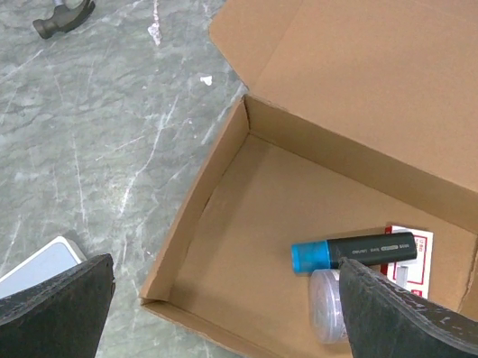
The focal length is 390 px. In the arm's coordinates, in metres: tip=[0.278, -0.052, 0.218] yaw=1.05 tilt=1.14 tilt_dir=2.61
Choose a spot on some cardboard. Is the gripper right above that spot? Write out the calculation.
Cardboard: at (423, 117)
Spot straight below the gripper: (228, 296)
Gap right in the picture ~ 0.163 m
Gap up in the picture ~ 0.146 m
Picture right, in the arm's axes = (cos(yaw), sin(yaw)) = (cos(1.05), sin(1.05)) = (0.498, 0.867)
Picture up, in the arm's axes = (-sin(yaw), cos(yaw)) = (-0.867, 0.498)
Move = gap right * picture right + gap up * picture up = 0.163 * (0.498, 0.867) + 0.146 * (-0.867, 0.498) = (-0.045, 0.214) m
Target = tip + move = (0.278, -0.052) + (-0.045, 0.214) = (0.233, 0.162) m
Length of the move = sqrt((-0.045)**2 + 0.214**2) = 0.219 m
Lined up (within 0.02 m)? 0.219 >= 0.02, so no
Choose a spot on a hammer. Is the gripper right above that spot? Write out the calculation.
Hammer: at (68, 18)
Spot straight below the gripper: (228, 296)
Gap right in the picture ~ -0.168 m
Gap up in the picture ~ 0.273 m
Picture right, in the arm's axes = (cos(yaw), sin(yaw)) = (cos(1.05), sin(1.05)) = (0.498, 0.867)
Picture up, in the arm's axes = (-sin(yaw), cos(yaw)) = (-0.867, 0.498)
Move = gap right * picture right + gap up * picture up = -0.168 * (0.498, 0.867) + 0.273 * (-0.867, 0.498) = (-0.320, -0.010) m
Target = tip + move = (0.278, -0.052) + (-0.320, -0.010) = (-0.042, -0.062) m
Length of the move = sqrt((-0.320)**2 + (-0.010)**2) = 0.320 m
Lined up (within 0.02 m)? 0.320 >= 0.02, so no
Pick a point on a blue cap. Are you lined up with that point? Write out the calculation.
Blue cap: at (309, 252)
Spot straight below the gripper: (228, 296)
Gap right in the picture ~ 0.069 m
Gap up in the picture ~ 0.036 m
Picture right, in the arm's axes = (cos(yaw), sin(yaw)) = (cos(1.05), sin(1.05)) = (0.498, 0.867)
Picture up, in the arm's axes = (-sin(yaw), cos(yaw)) = (-0.867, 0.498)
Move = gap right * picture right + gap up * picture up = 0.069 * (0.498, 0.867) + 0.036 * (-0.867, 0.498) = (0.003, 0.078) m
Target = tip + move = (0.278, -0.052) + (0.003, 0.078) = (0.281, 0.026) m
Length of the move = sqrt(0.003**2 + 0.078**2) = 0.078 m
Lined up (within 0.02 m)? 0.078 >= 0.02, so no
